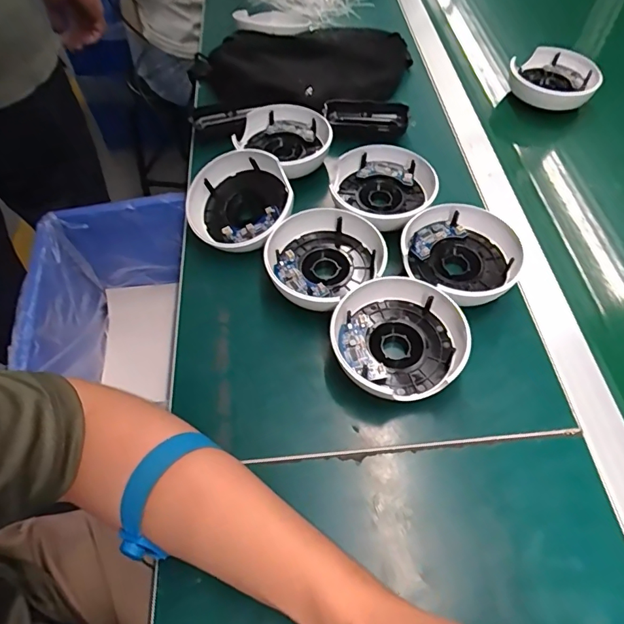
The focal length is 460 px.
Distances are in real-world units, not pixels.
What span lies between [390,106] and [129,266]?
539 mm

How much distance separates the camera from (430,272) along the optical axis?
1.528 ft

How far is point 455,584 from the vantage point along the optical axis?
13.11 inches

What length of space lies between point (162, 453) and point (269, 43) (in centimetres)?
53.5

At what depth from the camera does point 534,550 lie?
33.8 centimetres

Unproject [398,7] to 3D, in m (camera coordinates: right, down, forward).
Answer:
(0.151, -0.534, 0.809)

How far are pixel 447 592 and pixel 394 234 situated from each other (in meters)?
0.325

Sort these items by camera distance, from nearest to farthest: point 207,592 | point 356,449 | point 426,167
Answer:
1. point 207,592
2. point 356,449
3. point 426,167

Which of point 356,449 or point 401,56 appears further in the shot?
point 401,56

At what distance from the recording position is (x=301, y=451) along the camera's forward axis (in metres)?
0.385

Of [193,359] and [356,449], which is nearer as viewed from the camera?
[356,449]

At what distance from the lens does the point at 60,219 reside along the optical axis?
755mm

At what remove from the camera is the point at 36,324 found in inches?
25.41

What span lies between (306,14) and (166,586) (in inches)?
33.94

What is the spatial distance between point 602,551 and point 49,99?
887 millimetres

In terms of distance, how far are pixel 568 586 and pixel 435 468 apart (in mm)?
116

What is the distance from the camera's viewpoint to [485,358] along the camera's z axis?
0.428 metres

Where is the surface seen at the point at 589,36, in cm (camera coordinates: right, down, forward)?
(60.6, -60.2, 100.6)

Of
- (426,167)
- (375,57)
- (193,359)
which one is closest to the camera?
(193,359)

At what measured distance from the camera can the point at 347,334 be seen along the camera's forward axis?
1.367 feet

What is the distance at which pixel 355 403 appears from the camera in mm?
412

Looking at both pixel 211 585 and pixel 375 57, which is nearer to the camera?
pixel 211 585

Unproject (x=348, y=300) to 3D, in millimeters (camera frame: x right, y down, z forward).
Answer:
(34, -11, 426)
